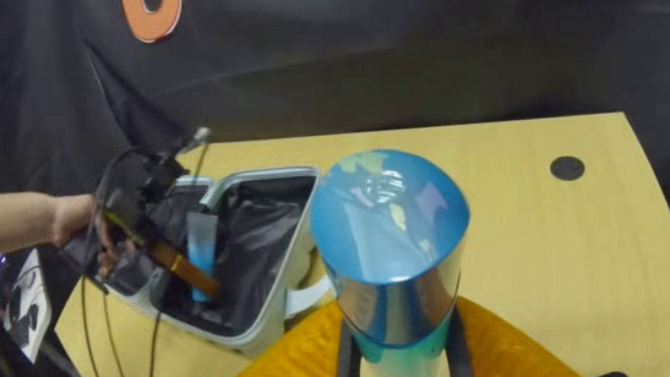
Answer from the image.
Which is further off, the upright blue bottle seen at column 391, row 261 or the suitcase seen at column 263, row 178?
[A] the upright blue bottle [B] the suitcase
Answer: B
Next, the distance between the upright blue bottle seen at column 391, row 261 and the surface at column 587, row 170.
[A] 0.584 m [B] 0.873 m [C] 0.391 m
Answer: A
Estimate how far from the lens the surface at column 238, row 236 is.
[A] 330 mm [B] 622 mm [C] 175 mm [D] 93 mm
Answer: B
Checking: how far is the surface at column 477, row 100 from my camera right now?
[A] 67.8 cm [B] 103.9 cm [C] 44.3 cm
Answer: A
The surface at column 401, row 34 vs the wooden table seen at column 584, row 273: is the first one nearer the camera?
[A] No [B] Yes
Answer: A
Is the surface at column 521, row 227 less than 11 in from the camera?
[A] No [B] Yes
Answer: A
